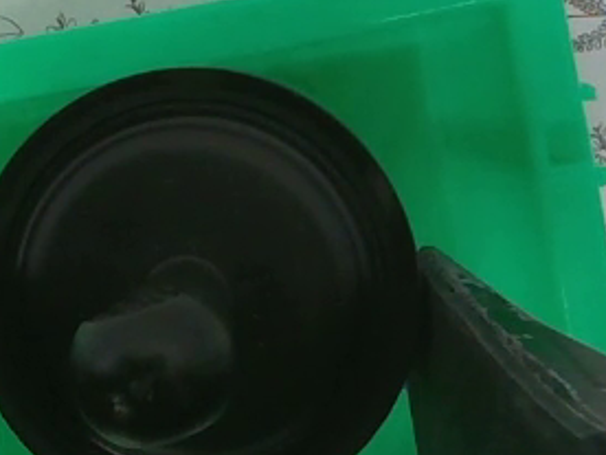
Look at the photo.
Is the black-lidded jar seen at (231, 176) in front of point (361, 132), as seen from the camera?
Yes
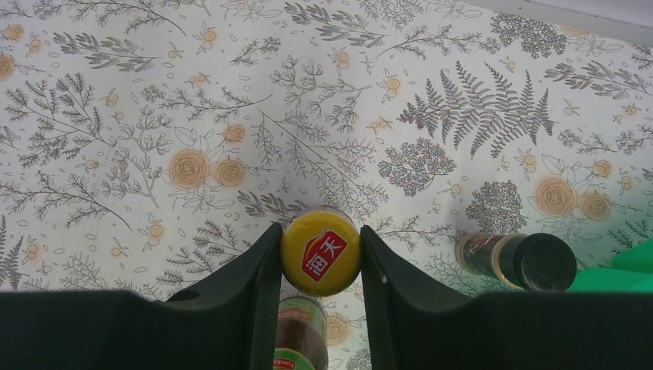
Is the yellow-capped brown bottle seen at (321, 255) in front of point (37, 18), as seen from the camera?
Yes
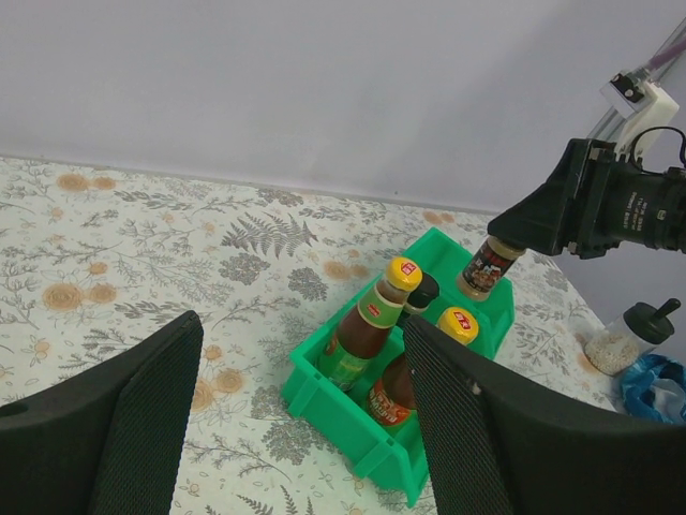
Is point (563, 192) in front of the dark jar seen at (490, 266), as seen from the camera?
Yes
